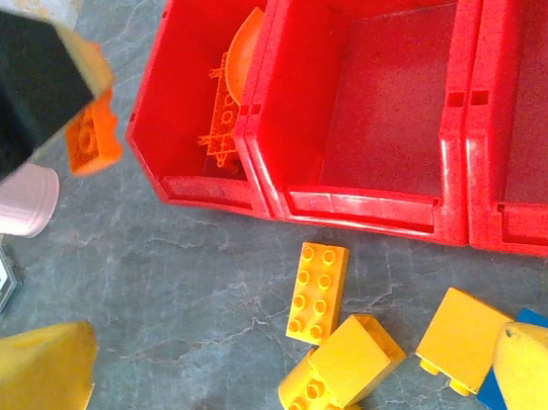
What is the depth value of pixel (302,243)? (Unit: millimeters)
About 285mm.
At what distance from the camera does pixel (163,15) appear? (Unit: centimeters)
About 32.0cm.
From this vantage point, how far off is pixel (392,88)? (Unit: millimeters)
About 271mm.
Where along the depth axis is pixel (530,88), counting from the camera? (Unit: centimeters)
About 22.1cm.
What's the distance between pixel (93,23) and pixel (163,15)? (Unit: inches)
About 12.6in.
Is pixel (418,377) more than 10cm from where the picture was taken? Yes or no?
Yes.
